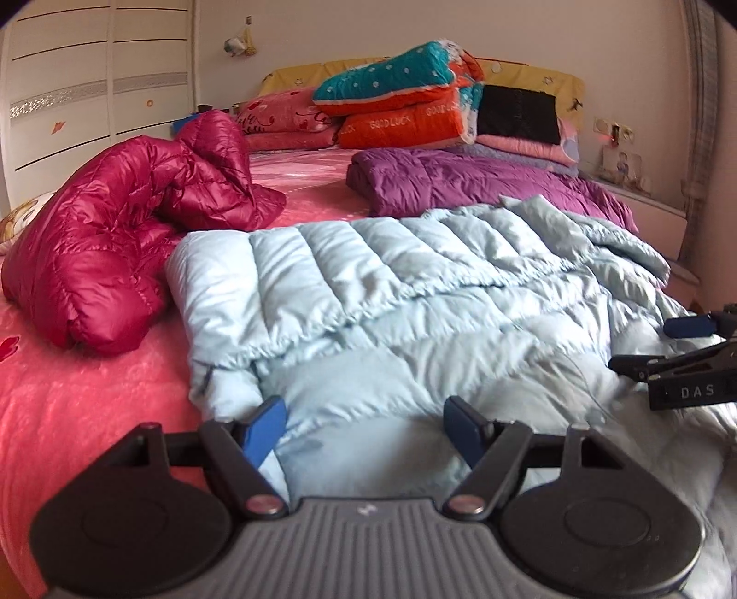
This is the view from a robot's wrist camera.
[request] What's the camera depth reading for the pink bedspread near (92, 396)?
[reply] 16.1 centimetres
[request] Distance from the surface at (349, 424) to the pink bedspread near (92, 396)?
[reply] 16.6 centimetres
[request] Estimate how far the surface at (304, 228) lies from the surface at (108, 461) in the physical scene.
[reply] 24.8 centimetres
